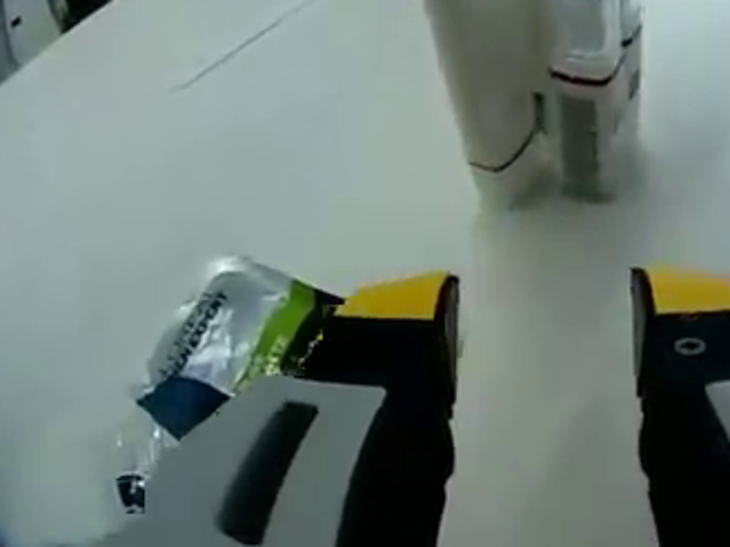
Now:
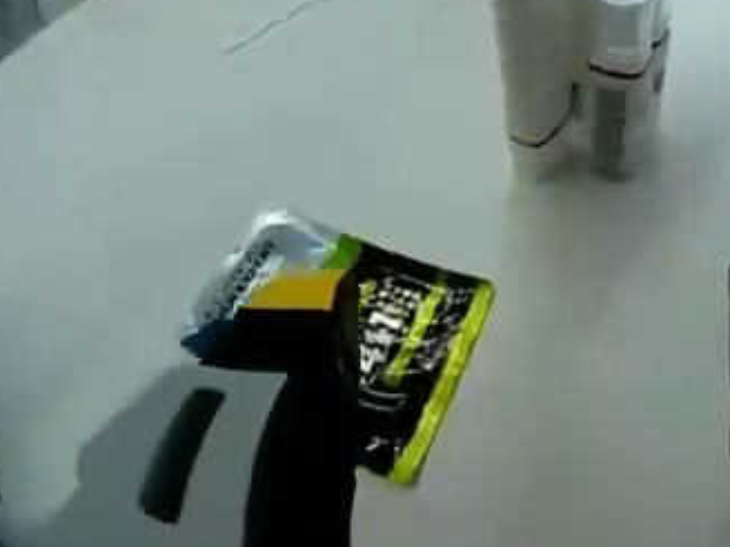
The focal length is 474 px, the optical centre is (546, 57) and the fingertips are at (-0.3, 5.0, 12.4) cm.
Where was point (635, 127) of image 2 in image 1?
[610, 140]
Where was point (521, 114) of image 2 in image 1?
[474, 133]
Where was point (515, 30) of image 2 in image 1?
[456, 35]
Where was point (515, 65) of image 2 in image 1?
[460, 77]
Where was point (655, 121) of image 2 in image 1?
[634, 131]
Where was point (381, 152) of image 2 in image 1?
[336, 185]
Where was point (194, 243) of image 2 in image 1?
[153, 289]
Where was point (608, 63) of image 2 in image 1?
[572, 68]
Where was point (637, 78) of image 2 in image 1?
[607, 84]
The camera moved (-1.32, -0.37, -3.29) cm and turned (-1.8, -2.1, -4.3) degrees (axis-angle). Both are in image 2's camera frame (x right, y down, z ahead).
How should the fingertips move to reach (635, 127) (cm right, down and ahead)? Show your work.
In image 1: (610, 140)
Lens distortion: too large to triangulate
Depth: about 25.3 cm
Right of the camera = (x - centre x) * depth / focal length = (635 - 546) * 25.3 / 474 = 4.8 cm
Down from the camera = (y - centre y) * depth / focal length = (127 - 57) * 25.3 / 474 = 3.7 cm
From the fingertips = (right, down, depth) - fingertips = (4.8, 3.7, 25.3) - (-0.3, 5.0, 12.4) = (5.1, -1.3, 12.9) cm
Would closing now pinch that exact spot? no
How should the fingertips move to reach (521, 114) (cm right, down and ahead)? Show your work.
In image 1: (474, 133)
Lens distortion: small
Without the rotation = (474, 133) rotated by (1.8, 2.1, 4.3) degrees = (487, 113)
Shift in x = 487 - 521 = -34 px
Pixels from centre = 487 - 546 = -59 px
Depth = (focal length * move right - pixels from centre * move ahead) / shift = (474 * (-1.32) - (-59) * (-3.29)) / (-34) = (-625.68 - 194.11) / (-34) = -819.79 / (-34) = 24.1 cm
Right of the camera = (x - centre x) * depth / focal length = (521 - 546) * 24.1 / 474 = -1.3 cm
Down from the camera = (y - centre y) * depth / focal length = (114 - 57) * 24.1 / 474 = 2.9 cm
From the fingertips = (right, down, depth) - fingertips = (-1.3, 2.9, 24.1) - (-0.3, 5.0, 12.4) = (-1.0, -2.1, 11.7) cm
Would closing now pinch that exact spot? no
